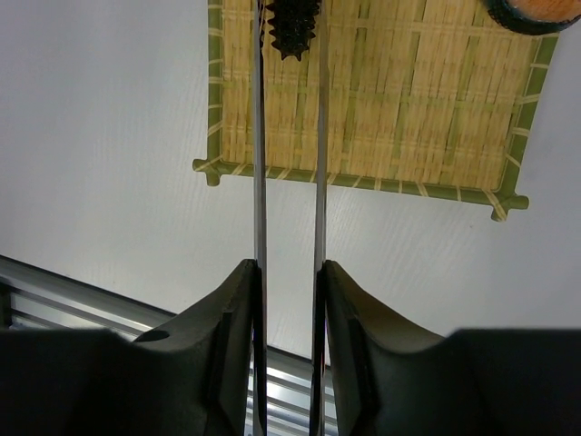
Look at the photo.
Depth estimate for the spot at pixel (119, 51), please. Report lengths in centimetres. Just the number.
25.0
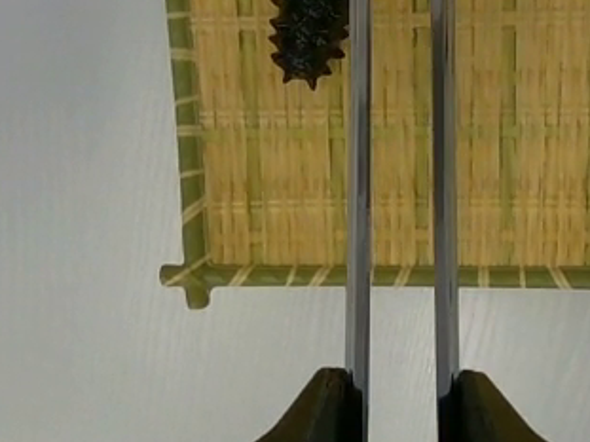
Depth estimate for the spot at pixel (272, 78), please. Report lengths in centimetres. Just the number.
30.4
